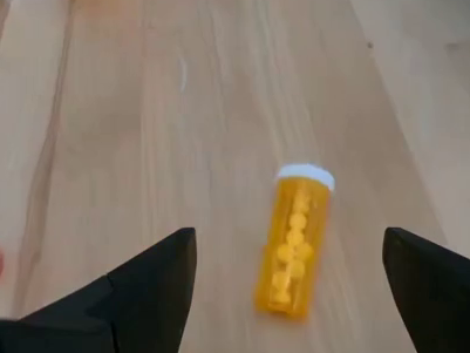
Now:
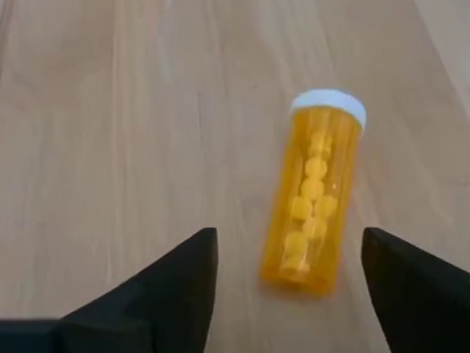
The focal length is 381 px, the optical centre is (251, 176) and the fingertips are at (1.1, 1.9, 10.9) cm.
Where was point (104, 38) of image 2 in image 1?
[134, 112]
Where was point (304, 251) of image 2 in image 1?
[287, 286]
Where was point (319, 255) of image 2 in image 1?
[299, 290]
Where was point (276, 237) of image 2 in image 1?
[265, 276]
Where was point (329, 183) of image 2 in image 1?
[307, 233]
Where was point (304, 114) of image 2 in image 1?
[286, 182]
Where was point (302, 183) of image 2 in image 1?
[287, 233]
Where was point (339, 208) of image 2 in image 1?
[314, 253]
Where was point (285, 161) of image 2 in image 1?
[274, 215]
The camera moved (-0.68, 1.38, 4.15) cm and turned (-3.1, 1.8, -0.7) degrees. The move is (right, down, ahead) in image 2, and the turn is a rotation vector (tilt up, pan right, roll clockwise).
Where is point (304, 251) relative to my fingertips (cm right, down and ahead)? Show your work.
Same point in image 1: (287, 286)
Lens distortion: small
Corrected for the turn = (287, 286) rotated by (3.1, -1.8, 0.7) degrees = (273, 264)
Disparity in x = 273 - 304 = -31 px
Pixels from centre = 273 - 251 = 22 px
Depth = (focal length * move right - pixels from centre * move ahead) / disparity = (381 * (-0.68) - 22 * 4.15) / (-31) = (-259.08 - 91.3) / (-31) = -350.38 / (-31) = 11.3 cm
Right of the camera = (x - centre x) * depth / focal length = (304 - 251) * 11.3 / 381 = 1.6 cm
Down from the camera = (y - centre y) * depth / focal length = (251 - 176) * 11.3 / 381 = 2.2 cm
From the fingertips = (right, down, depth) - fingertips = (1.6, 2.2, 11.3) - (1.1, 1.9, 10.9) = (0.5, 0.3, 0.4) cm
Between the fingers? yes
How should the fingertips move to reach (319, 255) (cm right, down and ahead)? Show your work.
Same point in image 1: (299, 290)
Lens distortion: small
Corrected for the turn = (299, 290) rotated by (3.1, -1.8, 0.7) degrees = (285, 268)
Disparity in x = 285 - 319 = -34 px
Pixels from centre = 285 - 251 = 34 px
Depth = (focal length * move right - pixels from centre * move ahead) / disparity = (381 * (-0.68) - 34 * 4.15) / (-34) = (-259.08 - 141.1) / (-34) = -400.18 / (-34) = 11.8 cm
Right of the camera = (x - centre x) * depth / focal length = (319 - 251) * 11.8 / 381 = 2.1 cm
Down from the camera = (y - centre y) * depth / focal length = (255 - 176) * 11.8 / 381 = 2.4 cm
From the fingertips = (right, down, depth) - fingertips = (2.1, 2.4, 11.8) - (1.1, 1.9, 10.9) = (1.0, 0.5, 0.9) cm
Between the fingers? maybe
